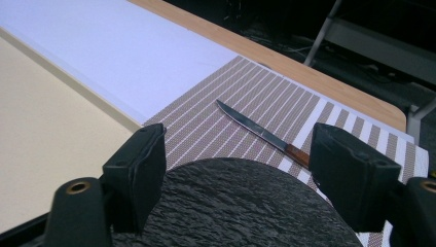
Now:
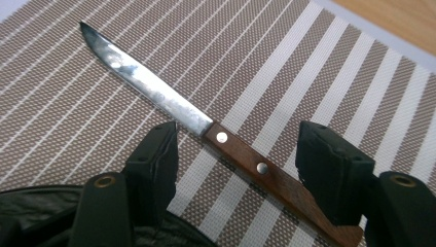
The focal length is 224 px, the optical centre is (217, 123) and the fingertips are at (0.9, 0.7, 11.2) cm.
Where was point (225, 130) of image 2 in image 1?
[295, 147]
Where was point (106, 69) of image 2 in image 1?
[231, 119]
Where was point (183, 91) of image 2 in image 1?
[270, 130]
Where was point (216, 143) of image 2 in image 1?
[292, 152]
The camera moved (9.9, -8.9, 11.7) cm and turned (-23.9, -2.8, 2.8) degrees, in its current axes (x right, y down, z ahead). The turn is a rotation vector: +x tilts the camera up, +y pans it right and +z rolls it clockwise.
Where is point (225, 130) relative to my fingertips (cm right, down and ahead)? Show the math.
In image 1: (295, 147)
Lens distortion: small
Without the rotation = (295, 147) rotated by (23.9, 2.8, -2.8) degrees = (311, 46)
Parallax in x = 311 - 225 = 86 px
Pixels from centre = 311 - 217 = 94 px
Depth = (focal length × move right - pixels from centre × move ahead) / parallax = (224 × 9.9 - 94 × 11.7) / 86 = (2217.6 - 1099.8) / 86 = 1117.8 / 86 = 13.0 cm
Right of the camera = (x - centre x) × depth / focal length = (225 - 217) × 13.0 / 224 = 0.5 cm
Down from the camera = (y - centre y) × depth / focal length = (130 - 123) × 13.0 / 224 = 0.4 cm
From the fingertips = (right, down, depth) - fingertips = (0.5, 0.4, 13.0) - (0.9, 0.7, 11.2) = (-0.4, -0.3, 1.8) cm
Between the fingers? no
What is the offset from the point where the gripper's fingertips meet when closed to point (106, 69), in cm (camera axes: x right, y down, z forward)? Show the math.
In image 1: (231, 119)
Lens distortion: small
Without the rotation = (231, 119) rotated by (23.9, 2.8, -2.8) degrees = (242, 18)
Parallax in x = 242 - 106 = 136 px
Pixels from centre = 242 - 217 = 25 px
Depth = (focal length × move right - pixels from centre × move ahead) / parallax = (224 × 9.9 - 25 × 11.7) / 136 = (2217.6 - 292.5) / 136 = 1925.1 / 136 = 14.2 cm
Right of the camera = (x - centre x) × depth / focal length = (106 - 217) × 14.2 / 224 = -7.0 cm
Down from the camera = (y - centre y) × depth / focal length = (69 - 123) × 14.2 / 224 = -3.4 cm
From the fingertips = (right, down, depth) - fingertips = (-7.0, -3.4, 14.2) - (0.9, 0.7, 11.2) = (-7.9, -4.1, 3.0) cm
Between the fingers? no
